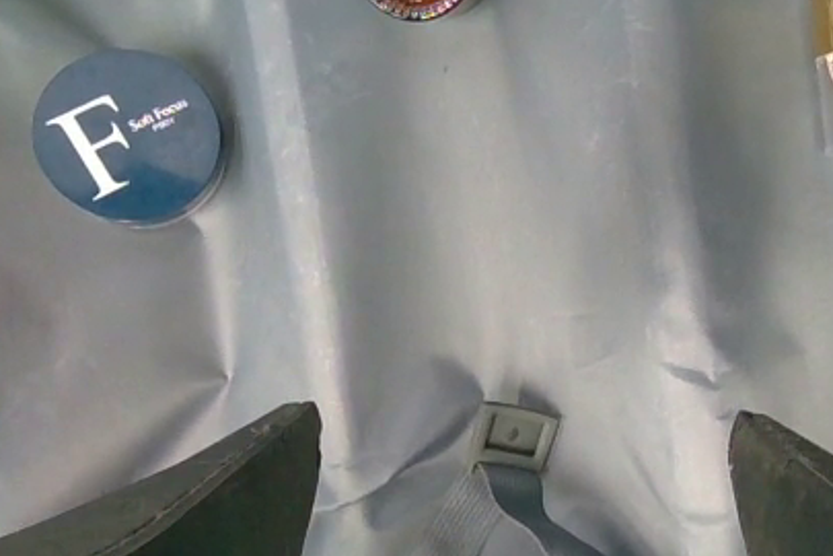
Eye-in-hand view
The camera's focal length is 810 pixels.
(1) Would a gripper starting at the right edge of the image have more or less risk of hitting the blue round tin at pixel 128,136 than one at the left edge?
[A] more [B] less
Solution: B
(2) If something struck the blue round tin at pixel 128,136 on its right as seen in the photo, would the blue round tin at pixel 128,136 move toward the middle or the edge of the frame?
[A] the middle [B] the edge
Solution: B
